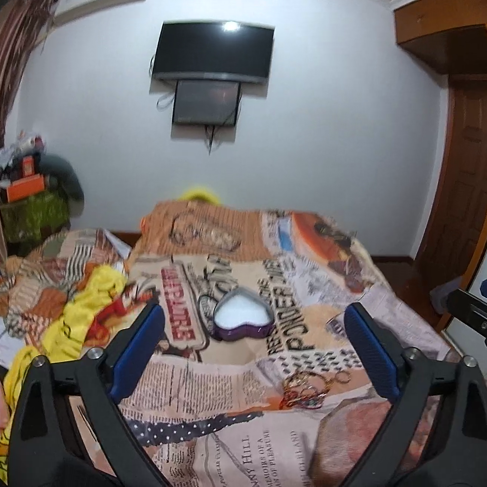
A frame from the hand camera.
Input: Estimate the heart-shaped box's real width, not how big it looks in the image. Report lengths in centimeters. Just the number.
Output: 10.0
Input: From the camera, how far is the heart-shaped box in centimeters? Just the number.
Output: 35.4
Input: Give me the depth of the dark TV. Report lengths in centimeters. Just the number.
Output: 103.3
